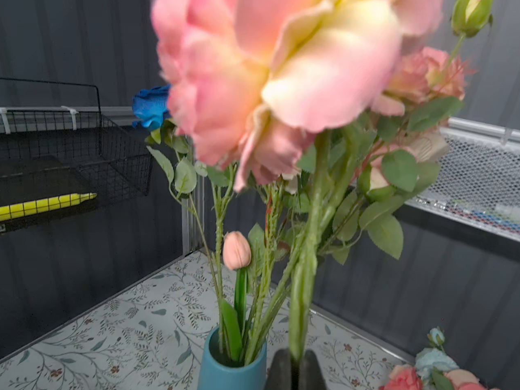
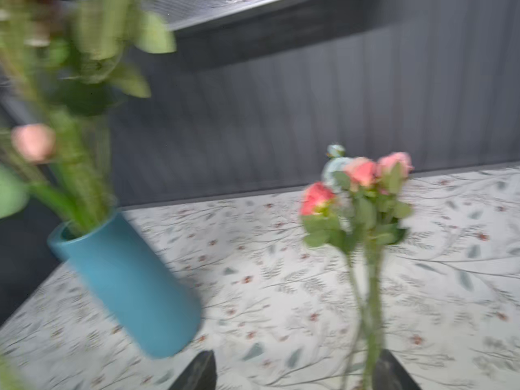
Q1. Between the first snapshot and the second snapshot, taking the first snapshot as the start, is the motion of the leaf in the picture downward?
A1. no

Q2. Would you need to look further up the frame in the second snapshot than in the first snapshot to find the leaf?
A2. yes

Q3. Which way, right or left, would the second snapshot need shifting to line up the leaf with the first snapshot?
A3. right

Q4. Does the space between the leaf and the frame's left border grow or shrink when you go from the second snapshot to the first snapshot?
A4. grow

